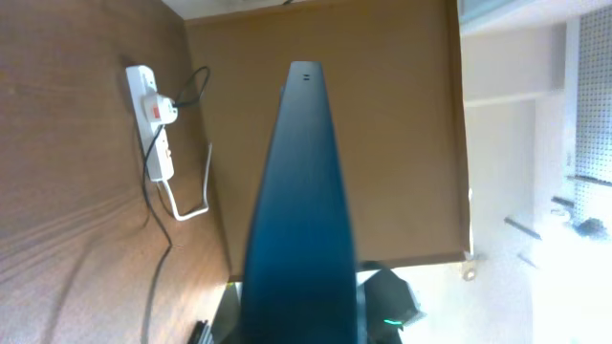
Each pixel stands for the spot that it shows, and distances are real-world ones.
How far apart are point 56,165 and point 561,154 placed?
2.954 metres

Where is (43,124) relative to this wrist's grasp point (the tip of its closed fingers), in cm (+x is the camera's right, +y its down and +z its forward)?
(-29.1, -8.7, 24.6)

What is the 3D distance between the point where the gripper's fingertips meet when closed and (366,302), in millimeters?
254

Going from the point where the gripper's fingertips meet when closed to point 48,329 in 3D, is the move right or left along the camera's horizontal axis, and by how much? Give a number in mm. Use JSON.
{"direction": "left", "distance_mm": 260}

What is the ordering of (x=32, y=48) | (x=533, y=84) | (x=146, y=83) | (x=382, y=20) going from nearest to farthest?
1. (x=32, y=48)
2. (x=146, y=83)
3. (x=382, y=20)
4. (x=533, y=84)

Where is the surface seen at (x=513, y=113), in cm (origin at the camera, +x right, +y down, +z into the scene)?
(173.6, -50.2, 258.8)

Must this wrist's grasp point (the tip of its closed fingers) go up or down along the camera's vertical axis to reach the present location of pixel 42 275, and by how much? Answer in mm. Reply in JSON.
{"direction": "down", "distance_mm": 71}

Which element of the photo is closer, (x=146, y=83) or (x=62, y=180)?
(x=62, y=180)

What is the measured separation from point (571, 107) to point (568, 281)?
1287mm

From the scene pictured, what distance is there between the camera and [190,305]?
66.9cm

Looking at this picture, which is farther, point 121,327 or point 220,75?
point 220,75

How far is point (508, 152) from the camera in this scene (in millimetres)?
2648

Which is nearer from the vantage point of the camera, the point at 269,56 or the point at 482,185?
the point at 269,56

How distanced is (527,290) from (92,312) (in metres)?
3.465

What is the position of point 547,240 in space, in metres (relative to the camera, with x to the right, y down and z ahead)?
(1.962, 0.550, 2.502)

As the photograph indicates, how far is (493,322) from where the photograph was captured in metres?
2.869

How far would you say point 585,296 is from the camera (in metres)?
2.149

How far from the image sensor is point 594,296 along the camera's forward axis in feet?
6.824

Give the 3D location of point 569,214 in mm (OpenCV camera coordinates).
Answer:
(1888, 299, 2204)

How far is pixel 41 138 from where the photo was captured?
0.337 meters

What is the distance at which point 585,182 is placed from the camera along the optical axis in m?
2.019

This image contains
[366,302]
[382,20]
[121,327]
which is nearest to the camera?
[366,302]

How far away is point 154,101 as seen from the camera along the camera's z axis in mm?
530

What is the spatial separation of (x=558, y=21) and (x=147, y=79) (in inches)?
101.47

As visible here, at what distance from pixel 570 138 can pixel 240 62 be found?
234.3cm

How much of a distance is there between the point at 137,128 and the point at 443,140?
82.7 centimetres

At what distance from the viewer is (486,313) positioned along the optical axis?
2864mm
